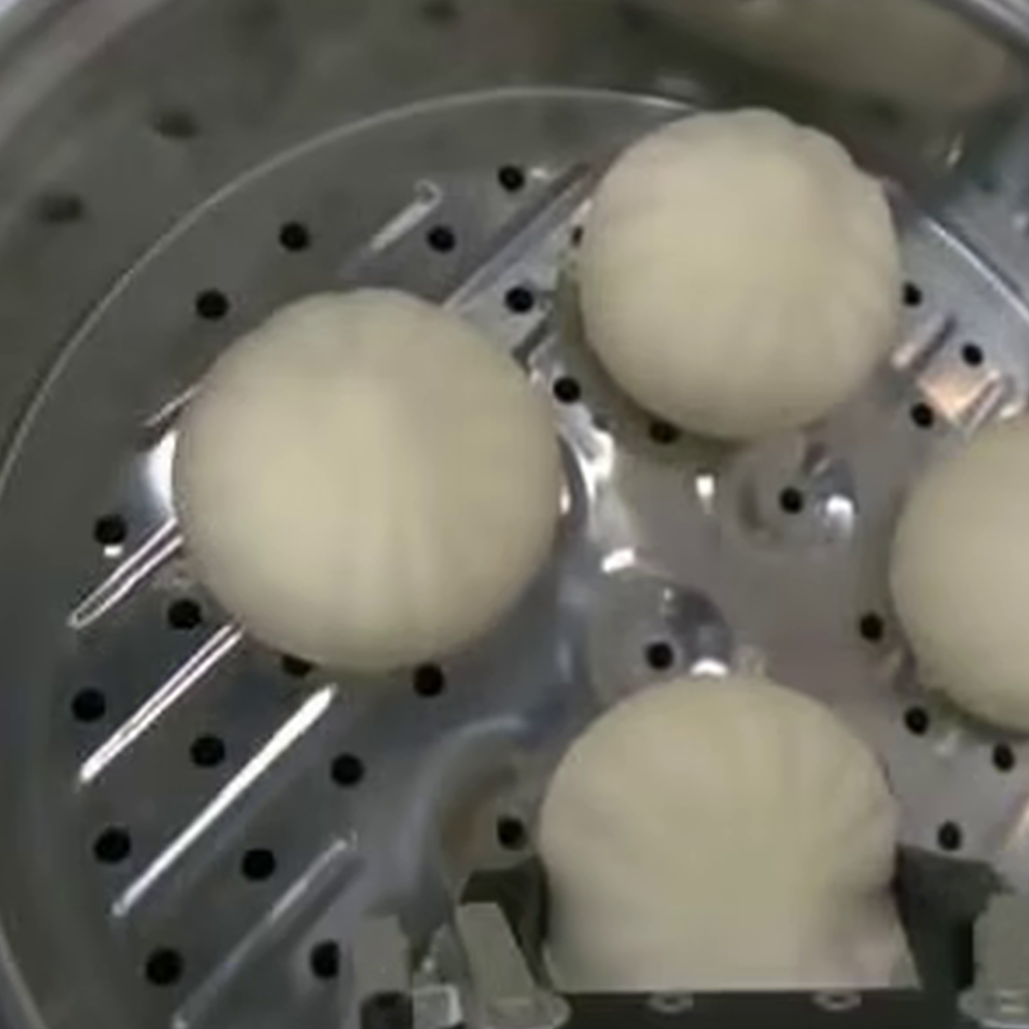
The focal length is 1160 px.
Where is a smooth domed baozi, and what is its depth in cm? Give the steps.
Pixel: (365, 435)
Edge pixels: (230, 347), (499, 617)
Size in pixels = sqrt((499 - 230)**2 + (617 - 347)**2) = 381 px
True size ~ 7.0 cm
Depth = focal length * true size / size in pixels = 1160 * 7.0 / 381 = 21.3 cm
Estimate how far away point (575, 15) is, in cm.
25.9
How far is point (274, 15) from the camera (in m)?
0.22
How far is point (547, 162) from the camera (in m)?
0.28
